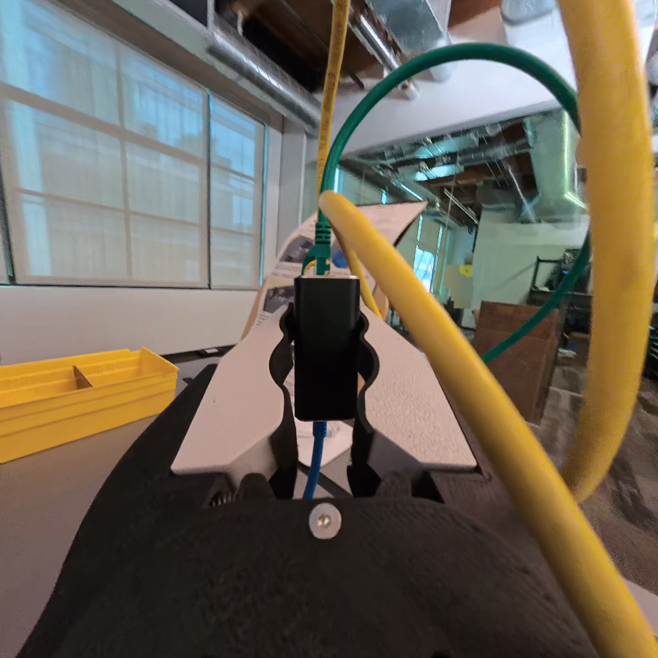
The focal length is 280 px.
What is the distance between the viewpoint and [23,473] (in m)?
0.430

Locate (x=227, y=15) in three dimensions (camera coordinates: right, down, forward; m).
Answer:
(-0.869, -2.692, 2.369)

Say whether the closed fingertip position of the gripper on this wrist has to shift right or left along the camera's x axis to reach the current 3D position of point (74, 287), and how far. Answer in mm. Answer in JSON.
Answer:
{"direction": "left", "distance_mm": 2190}

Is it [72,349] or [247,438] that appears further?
[72,349]

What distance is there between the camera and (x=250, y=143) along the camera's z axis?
3.358 m

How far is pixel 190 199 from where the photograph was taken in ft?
9.719

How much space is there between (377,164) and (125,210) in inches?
132.09

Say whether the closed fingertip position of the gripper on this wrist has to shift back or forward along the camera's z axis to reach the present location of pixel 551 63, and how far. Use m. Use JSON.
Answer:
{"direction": "forward", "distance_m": 1.784}

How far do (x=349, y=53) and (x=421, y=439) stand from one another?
4.179 metres

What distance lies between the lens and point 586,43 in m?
0.043

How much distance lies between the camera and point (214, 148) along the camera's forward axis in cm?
305.2

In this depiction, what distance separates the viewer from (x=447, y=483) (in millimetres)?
60

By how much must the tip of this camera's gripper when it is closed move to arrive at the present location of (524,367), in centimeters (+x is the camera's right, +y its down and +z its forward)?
(161.5, 33.2, 211.9)

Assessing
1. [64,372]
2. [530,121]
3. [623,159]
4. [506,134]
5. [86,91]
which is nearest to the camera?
[623,159]

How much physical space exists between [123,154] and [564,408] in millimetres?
4768

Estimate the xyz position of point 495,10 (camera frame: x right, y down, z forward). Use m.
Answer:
(1.279, -2.454, 2.127)

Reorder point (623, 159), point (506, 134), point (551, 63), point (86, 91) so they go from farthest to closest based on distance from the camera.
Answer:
point (506, 134) → point (86, 91) → point (551, 63) → point (623, 159)

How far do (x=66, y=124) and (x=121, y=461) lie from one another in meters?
3.368

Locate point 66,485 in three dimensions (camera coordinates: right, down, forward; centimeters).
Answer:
(-39.4, 23.5, 41.4)

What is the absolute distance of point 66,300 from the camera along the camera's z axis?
2.320 metres

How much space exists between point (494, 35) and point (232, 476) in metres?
3.373

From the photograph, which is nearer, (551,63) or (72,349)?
(551,63)

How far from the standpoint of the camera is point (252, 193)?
11.473ft

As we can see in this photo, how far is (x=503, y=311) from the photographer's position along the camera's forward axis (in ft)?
7.666

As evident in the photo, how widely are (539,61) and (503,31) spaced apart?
3.194m

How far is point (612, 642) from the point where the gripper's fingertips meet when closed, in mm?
135

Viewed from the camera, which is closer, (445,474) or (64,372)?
(445,474)
